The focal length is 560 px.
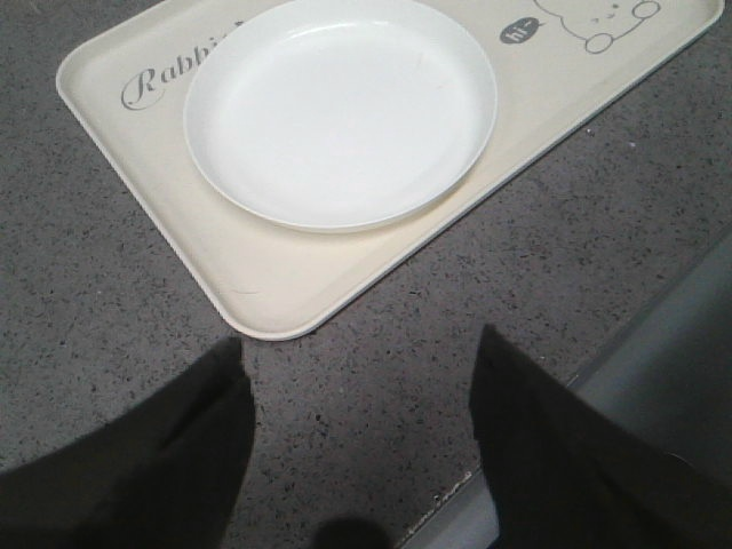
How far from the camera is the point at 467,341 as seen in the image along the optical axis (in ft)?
0.890

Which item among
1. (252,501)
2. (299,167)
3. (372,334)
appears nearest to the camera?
(252,501)

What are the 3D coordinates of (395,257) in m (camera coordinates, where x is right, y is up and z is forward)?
(0.015, -0.005, 0.290)

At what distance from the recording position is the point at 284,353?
0.904 feet

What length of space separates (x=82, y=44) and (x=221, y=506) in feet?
1.228

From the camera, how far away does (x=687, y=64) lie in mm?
350

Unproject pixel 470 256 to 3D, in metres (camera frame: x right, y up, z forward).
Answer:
(0.055, -0.004, 0.295)

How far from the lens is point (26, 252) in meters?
0.317

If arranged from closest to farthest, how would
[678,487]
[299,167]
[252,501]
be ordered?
1. [678,487]
2. [252,501]
3. [299,167]

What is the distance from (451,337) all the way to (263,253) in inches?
4.31

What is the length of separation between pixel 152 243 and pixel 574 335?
0.228m

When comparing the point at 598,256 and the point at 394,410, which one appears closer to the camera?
the point at 394,410

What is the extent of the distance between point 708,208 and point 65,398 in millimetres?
340

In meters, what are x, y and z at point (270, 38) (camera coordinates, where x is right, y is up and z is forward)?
(-0.064, 0.139, 0.372)

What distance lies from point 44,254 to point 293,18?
21.2 cm

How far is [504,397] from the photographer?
10.2 cm

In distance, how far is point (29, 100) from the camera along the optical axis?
1.240 ft

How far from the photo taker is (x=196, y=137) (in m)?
0.327

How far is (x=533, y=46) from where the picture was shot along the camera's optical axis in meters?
0.366

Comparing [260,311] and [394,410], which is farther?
[260,311]

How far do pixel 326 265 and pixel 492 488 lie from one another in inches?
7.80

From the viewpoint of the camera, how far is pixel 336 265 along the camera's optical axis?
11.67 inches

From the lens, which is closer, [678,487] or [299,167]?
[678,487]
